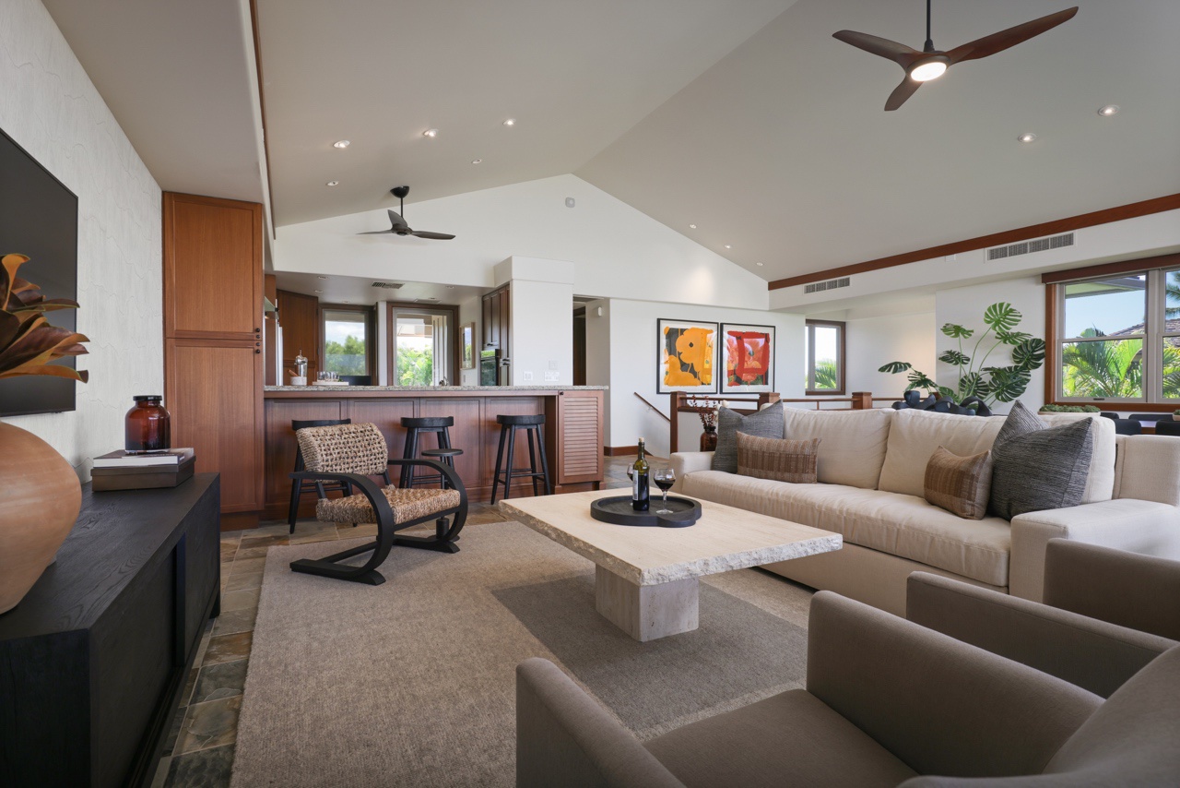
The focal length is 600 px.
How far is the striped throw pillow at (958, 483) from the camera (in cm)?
256.4
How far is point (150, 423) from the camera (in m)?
2.426
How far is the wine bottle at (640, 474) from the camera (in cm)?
249.4
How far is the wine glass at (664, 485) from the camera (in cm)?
243.4
